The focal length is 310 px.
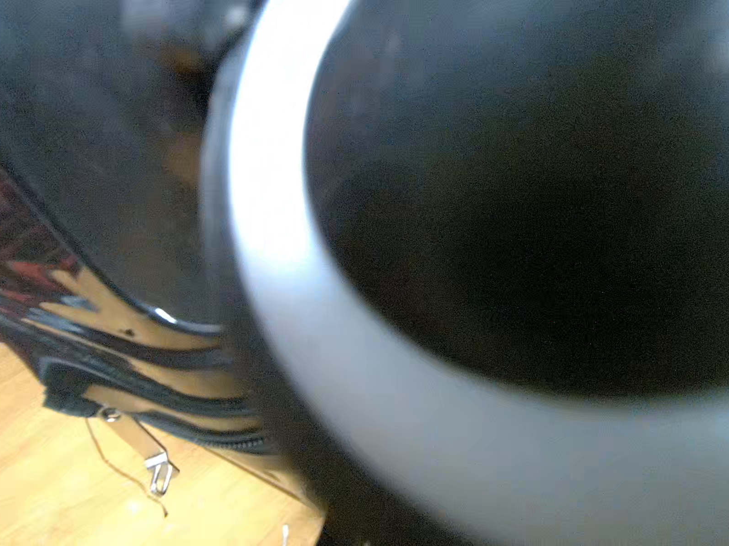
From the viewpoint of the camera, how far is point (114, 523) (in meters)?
0.201

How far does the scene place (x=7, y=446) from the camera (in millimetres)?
263

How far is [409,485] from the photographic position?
0.184 feet

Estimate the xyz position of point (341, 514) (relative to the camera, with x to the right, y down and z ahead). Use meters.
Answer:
(-0.005, 0.047, 0.064)

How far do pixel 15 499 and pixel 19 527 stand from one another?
2.7 centimetres

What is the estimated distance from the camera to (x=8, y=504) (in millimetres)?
225

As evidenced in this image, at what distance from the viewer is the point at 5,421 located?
11.18 inches

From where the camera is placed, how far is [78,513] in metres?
0.211

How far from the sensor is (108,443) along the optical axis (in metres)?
0.247

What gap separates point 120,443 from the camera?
0.244 m

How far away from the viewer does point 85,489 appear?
222mm

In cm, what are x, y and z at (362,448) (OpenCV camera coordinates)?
(-0.1, 4.9, 9.1)

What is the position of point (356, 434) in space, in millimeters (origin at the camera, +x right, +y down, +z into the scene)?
(-2, 31, 62)
